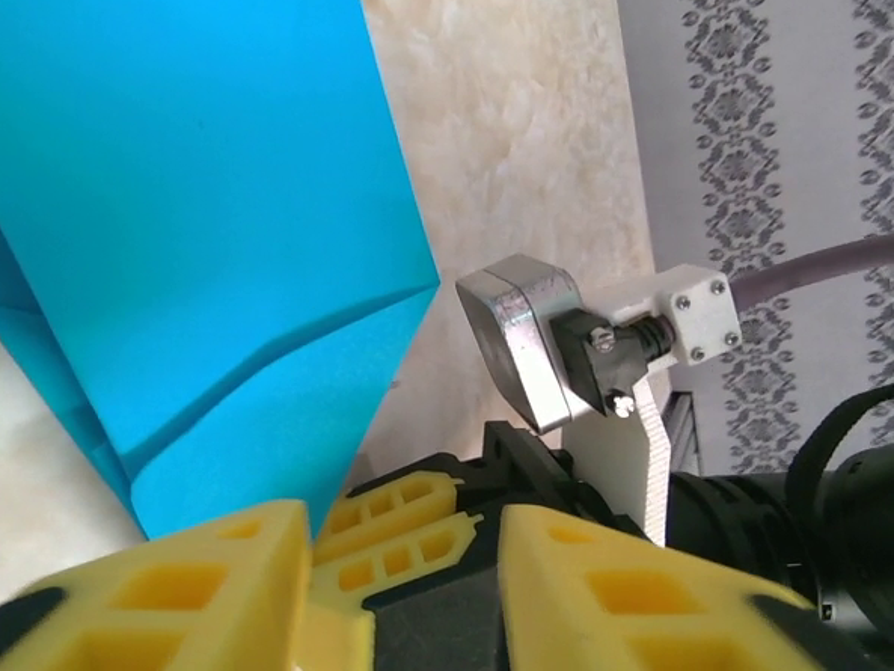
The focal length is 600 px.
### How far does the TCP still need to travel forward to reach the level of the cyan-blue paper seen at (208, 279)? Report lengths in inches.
2.2

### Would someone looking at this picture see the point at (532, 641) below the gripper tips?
yes

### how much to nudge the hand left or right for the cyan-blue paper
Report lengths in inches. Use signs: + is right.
-1.8

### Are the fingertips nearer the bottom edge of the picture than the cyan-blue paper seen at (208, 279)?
yes

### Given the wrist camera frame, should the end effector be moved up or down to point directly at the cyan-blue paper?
up

